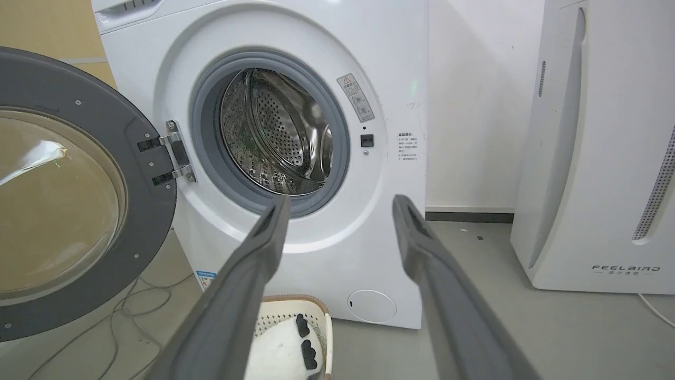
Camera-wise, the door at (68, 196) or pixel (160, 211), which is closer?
Going with the door at (68, 196).
